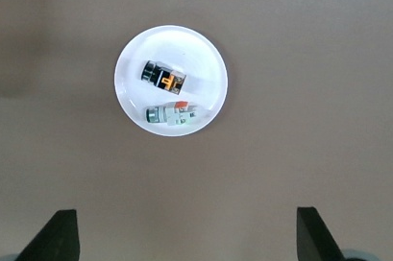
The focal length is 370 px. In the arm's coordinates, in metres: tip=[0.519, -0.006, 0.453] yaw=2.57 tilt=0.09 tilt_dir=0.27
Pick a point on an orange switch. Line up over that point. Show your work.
Orange switch: pixel (163, 78)
Where the gripper would land: (219, 65)
Error right in the picture ≈ -0.087 m
Error up in the picture ≈ -0.015 m
Picture right, in the arm's axes = (cos(yaw), sin(yaw)) = (cos(2.57), sin(2.57)) = (-0.841, 0.541)
Picture up, in the arm's axes = (-sin(yaw), cos(yaw)) = (-0.541, -0.841)
Move = error right × picture right + error up × picture up = -0.087 × (-0.841, 0.541) + (-0.015) × (-0.541, -0.841) = (0.081, -0.034) m
Target = tip + move = (0.519, -0.006) + (0.081, -0.034) = (0.600, -0.040) m
Length of the move = √(0.081² + (-0.034)²) = 0.088 m
Lined up before the move (within 0.02 m)? 0.088 ≥ 0.02, so no
